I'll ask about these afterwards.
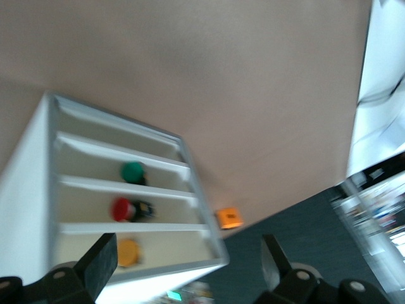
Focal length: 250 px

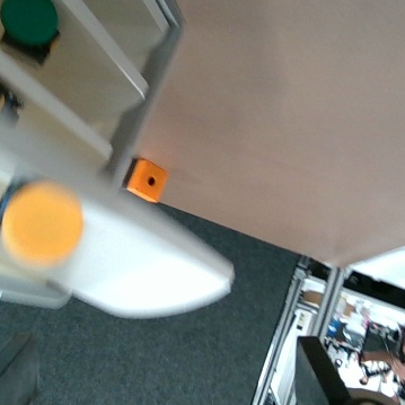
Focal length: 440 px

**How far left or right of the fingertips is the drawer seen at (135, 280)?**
1.2 inches left

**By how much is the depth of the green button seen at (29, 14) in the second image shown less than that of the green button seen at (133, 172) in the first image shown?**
5.2 inches

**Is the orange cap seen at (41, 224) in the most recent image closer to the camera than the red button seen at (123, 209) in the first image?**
Yes

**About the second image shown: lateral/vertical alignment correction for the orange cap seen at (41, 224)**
2.5 inches left; 1.7 inches up

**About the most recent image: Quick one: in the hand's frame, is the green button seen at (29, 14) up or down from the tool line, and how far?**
7.0 inches up

